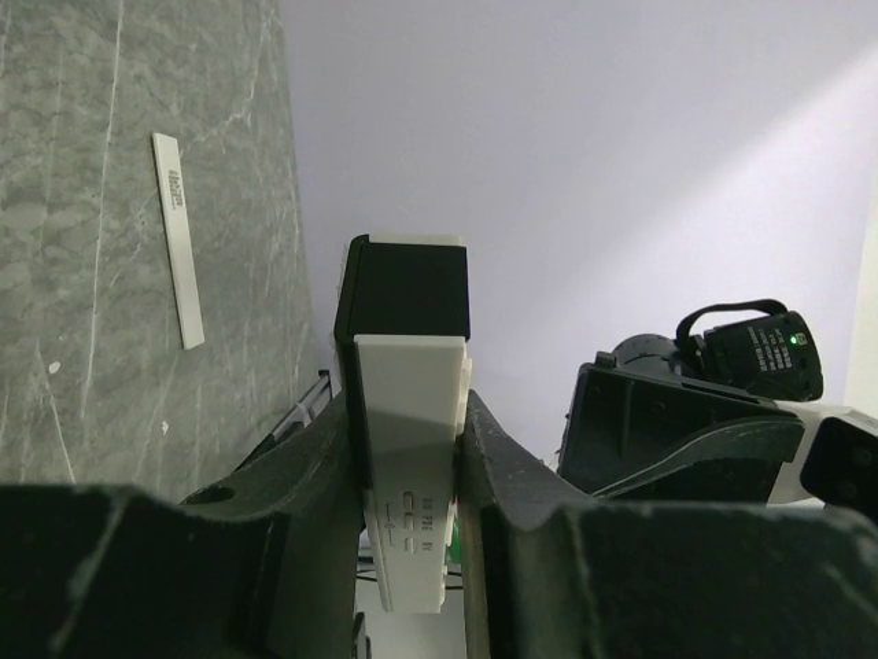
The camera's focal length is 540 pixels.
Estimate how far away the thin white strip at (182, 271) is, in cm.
38.4
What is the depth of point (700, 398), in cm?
24.5
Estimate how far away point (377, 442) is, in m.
0.110
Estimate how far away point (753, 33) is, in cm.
73.5
